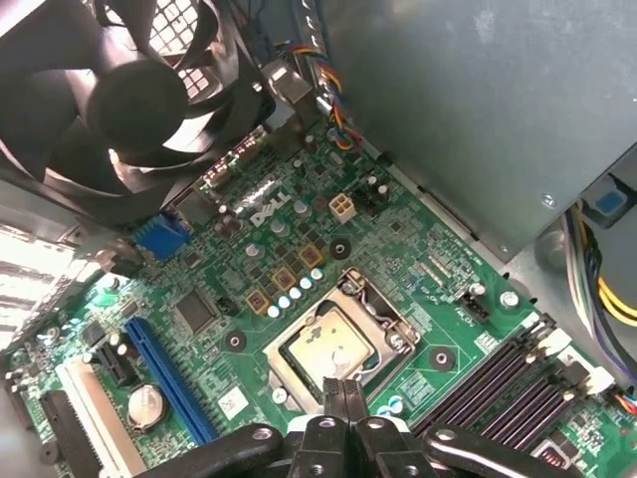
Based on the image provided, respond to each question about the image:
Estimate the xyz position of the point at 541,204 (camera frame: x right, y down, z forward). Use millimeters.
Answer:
(81, -14, 141)

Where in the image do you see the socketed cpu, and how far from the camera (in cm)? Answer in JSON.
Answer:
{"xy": [324, 349], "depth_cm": 19.7}

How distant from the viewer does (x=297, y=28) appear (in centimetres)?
19.6

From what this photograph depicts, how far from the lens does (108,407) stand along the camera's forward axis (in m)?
0.211

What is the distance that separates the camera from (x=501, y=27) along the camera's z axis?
0.323 feet

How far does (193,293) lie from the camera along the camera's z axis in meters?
0.223

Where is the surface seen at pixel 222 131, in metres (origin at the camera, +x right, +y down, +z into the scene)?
(-0.045, -0.053, 0.184)

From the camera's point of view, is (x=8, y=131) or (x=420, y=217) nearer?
(x=8, y=131)

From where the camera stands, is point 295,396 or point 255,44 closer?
point 255,44

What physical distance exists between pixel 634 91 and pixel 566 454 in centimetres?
15.7

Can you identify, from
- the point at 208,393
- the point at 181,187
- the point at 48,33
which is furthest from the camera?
the point at 208,393

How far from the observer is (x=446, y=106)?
146 mm

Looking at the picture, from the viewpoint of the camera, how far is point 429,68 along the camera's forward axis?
0.448ft

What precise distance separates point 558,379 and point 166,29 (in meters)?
0.223

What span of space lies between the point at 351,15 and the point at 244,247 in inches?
5.13

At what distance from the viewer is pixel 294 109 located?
21.5cm

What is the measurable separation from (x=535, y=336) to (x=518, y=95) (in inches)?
4.43

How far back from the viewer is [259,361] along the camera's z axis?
0.208m
